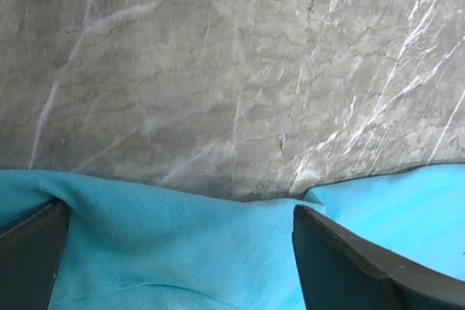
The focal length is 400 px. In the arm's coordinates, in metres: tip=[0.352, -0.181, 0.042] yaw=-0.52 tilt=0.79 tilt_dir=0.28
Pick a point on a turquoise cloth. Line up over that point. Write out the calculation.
Turquoise cloth: pixel (178, 307)
Going straight down, the gripper lands at: (157, 197)
Offset right in the picture ~ 0.011 m
Offset up in the picture ~ -0.059 m
Picture right, in the arm's axes = (cos(yaw), sin(yaw)) = (cos(-0.52), sin(-0.52)) = (0.868, -0.497)
Picture up, in the arm's axes = (-sin(yaw), cos(yaw)) = (0.497, 0.868)
Move = offset right * picture right + offset up * picture up = 0.011 * (0.868, -0.497) + (-0.059) * (0.497, 0.868) = (-0.020, -0.057) m
Target = tip + move = (0.352, -0.181) + (-0.020, -0.057) = (0.332, -0.238) m
Length of the move = sqrt((-0.020)**2 + (-0.057)**2) = 0.060 m
Lined up already (within 0.02 m)? 0.060 >= 0.02, so no
